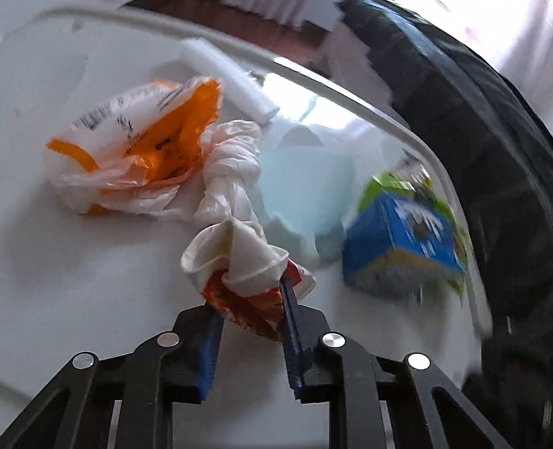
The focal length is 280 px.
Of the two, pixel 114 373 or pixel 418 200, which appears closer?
pixel 114 373

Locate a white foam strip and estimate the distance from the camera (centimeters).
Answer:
(228, 76), 22.1 centimeters

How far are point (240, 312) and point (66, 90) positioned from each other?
209 millimetres

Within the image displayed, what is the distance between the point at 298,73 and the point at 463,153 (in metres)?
0.298

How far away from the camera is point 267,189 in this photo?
0.161 metres

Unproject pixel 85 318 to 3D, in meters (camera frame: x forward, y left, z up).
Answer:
(0.101, 0.086, -0.043)

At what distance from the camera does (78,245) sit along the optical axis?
0.378ft

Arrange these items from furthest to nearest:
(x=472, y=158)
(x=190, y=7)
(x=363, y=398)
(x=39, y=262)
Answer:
(x=190, y=7) → (x=472, y=158) → (x=39, y=262) → (x=363, y=398)

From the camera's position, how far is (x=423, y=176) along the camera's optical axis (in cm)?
24.3

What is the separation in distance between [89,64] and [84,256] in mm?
184

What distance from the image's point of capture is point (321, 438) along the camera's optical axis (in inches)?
4.70

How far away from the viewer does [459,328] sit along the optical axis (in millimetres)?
224

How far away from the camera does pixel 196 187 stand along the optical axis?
15.7cm

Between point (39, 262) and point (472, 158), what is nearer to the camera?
point (39, 262)

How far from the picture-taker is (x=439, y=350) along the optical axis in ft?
0.637

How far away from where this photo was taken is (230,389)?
0.116 metres

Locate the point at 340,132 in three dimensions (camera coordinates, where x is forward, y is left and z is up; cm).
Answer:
(28.9, -7.1, 9.9)

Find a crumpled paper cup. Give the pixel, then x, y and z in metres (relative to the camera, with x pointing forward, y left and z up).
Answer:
(236,264), at (0.101, 0.014, -0.015)

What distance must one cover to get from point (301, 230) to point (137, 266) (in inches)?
3.76

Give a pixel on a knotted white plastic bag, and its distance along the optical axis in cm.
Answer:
(230, 170), 14.8 cm

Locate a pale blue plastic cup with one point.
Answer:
(306, 194)
